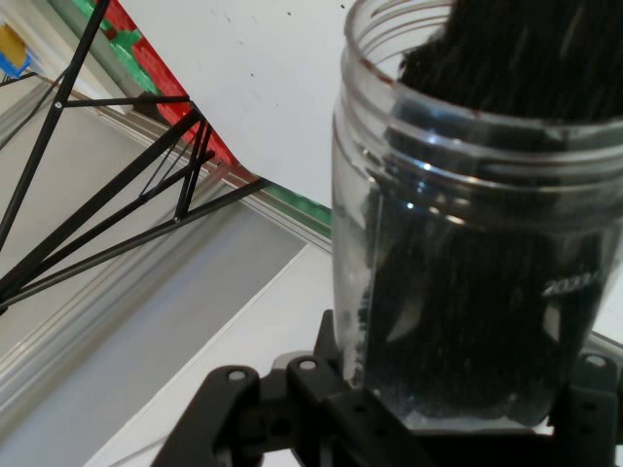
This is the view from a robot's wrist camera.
**Report the depth value at pixel (246, 124).**
about 681 millimeters

**What is the distance between the camera and pixel (266, 119)?**
about 616 millimeters

**Do you think pixel (318, 282) or pixel (38, 320) is closer to the camera?**
pixel (318, 282)

**Estimate the distance from the camera to pixel (315, 16).**
about 387 millimeters

